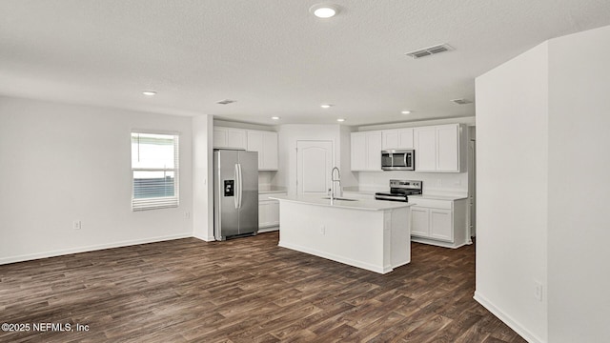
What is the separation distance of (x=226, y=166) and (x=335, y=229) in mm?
2697

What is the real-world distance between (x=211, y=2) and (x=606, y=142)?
273 centimetres

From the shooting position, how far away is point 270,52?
118 inches

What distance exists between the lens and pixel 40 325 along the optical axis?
3070mm

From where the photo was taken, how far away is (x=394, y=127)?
7.68m

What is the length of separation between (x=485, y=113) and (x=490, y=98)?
0.51 ft

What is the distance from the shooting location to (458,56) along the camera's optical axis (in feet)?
10.0

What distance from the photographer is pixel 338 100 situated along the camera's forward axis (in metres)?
5.11

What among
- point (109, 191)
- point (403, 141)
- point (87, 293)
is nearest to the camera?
point (87, 293)

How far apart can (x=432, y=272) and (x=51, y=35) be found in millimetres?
4683

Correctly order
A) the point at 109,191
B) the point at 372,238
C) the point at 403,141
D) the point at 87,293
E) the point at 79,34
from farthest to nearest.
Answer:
the point at 403,141, the point at 109,191, the point at 372,238, the point at 87,293, the point at 79,34

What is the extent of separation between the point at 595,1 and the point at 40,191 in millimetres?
6634

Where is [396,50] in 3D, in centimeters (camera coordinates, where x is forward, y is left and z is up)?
(295, -77, 102)

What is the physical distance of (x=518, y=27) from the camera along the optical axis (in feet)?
7.84

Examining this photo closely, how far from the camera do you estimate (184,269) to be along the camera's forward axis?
15.6 feet

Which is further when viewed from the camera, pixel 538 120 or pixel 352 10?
pixel 538 120

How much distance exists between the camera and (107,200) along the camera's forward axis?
5879 millimetres

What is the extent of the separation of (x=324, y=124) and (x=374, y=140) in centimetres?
115

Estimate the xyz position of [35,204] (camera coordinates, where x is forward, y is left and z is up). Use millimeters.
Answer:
(5223, 4017, -491)

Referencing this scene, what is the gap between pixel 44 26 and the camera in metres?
2.41

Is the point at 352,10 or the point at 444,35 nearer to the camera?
the point at 352,10

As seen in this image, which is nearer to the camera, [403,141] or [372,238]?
[372,238]

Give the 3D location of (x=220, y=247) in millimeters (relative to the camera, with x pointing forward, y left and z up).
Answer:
(6113, 1473, -1323)
